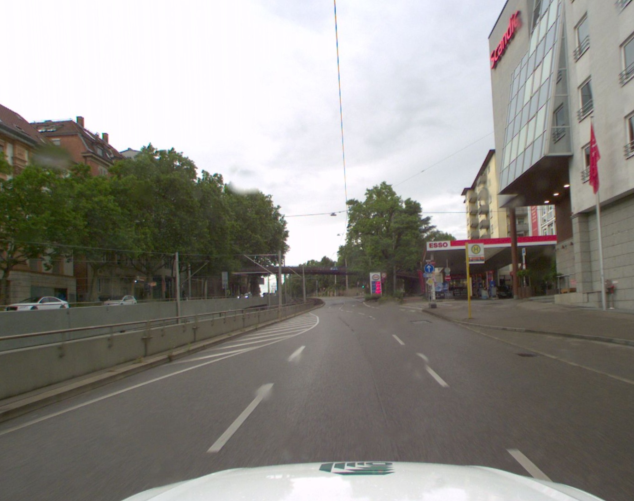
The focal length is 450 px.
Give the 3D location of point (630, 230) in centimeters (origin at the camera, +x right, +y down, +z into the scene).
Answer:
(1263, -79, 1715)

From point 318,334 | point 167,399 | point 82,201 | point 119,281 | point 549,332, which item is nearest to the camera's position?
point 167,399

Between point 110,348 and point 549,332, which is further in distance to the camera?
point 549,332

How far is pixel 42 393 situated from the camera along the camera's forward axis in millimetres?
6927

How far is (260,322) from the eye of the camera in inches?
972

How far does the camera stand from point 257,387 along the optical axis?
7.53 metres

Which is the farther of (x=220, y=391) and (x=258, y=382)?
(x=258, y=382)

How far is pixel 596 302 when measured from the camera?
18816 mm

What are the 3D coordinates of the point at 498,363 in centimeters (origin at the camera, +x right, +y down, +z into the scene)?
(388, 238, 905)

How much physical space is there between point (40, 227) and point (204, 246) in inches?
1136

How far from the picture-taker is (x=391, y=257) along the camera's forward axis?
48.3m

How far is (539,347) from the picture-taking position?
10726 mm

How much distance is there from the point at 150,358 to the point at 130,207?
4190 centimetres

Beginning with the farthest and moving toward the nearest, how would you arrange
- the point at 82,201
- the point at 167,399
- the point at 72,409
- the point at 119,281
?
the point at 119,281 > the point at 82,201 > the point at 167,399 > the point at 72,409

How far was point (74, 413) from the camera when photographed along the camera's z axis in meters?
6.11

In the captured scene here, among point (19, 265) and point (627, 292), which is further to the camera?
point (19, 265)

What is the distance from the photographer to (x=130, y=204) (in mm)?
49650

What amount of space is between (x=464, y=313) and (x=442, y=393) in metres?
15.9

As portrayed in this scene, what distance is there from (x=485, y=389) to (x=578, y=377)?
193 centimetres

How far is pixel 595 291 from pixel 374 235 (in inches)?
1111

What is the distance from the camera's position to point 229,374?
8709 millimetres

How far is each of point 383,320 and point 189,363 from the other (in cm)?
1423

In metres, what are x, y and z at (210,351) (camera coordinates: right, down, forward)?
(-2.97, 2.86, 12.70)
